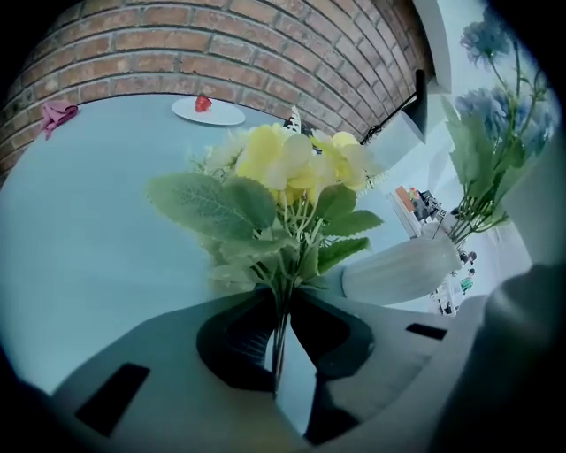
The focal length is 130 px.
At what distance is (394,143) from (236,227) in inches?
34.39

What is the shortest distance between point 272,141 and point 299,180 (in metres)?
0.031

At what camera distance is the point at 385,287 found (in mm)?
105

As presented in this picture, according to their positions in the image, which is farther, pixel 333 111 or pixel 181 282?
pixel 333 111

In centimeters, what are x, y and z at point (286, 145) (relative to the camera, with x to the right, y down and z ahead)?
(0.3, -5.0, 7.8)

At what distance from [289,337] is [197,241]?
120 millimetres

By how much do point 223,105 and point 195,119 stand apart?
0.114 meters

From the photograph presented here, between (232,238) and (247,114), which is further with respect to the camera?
(247,114)

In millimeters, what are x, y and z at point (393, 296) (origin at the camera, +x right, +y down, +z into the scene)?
(112, 73, 100)

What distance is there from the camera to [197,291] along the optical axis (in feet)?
0.287

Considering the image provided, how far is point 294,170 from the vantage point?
0.270 ft

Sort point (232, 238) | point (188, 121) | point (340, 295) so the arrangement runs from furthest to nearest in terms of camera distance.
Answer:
point (188, 121), point (340, 295), point (232, 238)

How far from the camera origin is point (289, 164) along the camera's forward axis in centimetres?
8.1

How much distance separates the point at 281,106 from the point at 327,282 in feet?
1.649

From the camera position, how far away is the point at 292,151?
79 millimetres

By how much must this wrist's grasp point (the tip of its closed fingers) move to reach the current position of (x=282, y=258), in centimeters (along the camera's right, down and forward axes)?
(-0.8, -2.8, -1.5)

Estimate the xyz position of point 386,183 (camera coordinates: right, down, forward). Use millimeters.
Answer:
(666, -260, 707)

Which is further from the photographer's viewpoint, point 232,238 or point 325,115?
point 325,115

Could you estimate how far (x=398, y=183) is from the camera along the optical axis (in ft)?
2.556

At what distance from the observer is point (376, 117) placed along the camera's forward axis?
1.514 feet

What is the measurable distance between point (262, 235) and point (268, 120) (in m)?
0.379

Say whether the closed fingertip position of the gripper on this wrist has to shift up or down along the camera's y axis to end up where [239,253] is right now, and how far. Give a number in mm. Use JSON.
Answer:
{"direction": "up", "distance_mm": 35}

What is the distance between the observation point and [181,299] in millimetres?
79

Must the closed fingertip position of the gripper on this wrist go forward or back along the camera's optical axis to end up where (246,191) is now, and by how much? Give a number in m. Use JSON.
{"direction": "back", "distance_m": 0.031}

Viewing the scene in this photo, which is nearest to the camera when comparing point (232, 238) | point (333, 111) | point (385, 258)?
point (232, 238)

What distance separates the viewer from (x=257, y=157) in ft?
0.260

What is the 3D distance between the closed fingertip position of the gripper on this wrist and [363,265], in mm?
87
